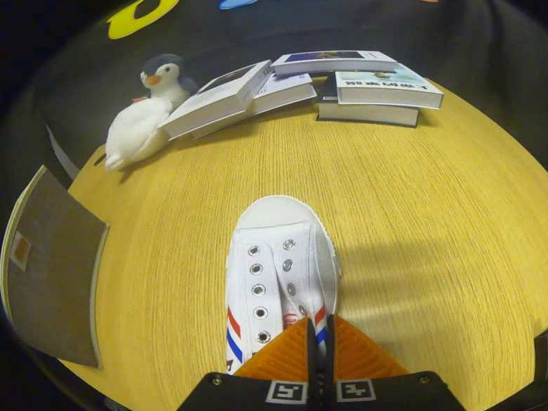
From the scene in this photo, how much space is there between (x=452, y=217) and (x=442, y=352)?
0.514ft

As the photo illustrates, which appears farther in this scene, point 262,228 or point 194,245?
point 194,245

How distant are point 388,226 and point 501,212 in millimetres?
152

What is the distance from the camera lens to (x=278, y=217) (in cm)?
18.9

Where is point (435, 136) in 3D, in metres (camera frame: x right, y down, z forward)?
(0.229, -0.129, 0.269)

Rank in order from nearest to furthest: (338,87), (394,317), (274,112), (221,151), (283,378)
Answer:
1. (283,378)
2. (394,317)
3. (338,87)
4. (221,151)
5. (274,112)

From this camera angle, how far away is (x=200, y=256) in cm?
24.1

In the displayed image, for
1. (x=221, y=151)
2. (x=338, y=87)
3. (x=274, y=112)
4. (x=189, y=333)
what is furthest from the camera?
(x=274, y=112)

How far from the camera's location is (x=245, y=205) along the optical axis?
0.27m

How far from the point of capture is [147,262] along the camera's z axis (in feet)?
0.85

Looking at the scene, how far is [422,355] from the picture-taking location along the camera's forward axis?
0.389ft

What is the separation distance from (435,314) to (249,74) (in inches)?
20.22

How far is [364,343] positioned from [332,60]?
0.48 meters

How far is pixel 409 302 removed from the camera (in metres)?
0.15

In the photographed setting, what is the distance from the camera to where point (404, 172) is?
239 millimetres

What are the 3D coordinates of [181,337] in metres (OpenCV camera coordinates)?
(-0.105, 0.147, 0.187)

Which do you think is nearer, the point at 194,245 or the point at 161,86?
the point at 194,245

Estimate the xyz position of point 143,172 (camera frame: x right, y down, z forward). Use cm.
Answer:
(-25.7, -7.9, 39.5)

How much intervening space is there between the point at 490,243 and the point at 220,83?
1.800 ft

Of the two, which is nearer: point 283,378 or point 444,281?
point 283,378

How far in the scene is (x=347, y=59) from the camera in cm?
33.8

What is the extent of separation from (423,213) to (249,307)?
0.19 m

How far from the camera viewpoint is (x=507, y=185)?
0.19m
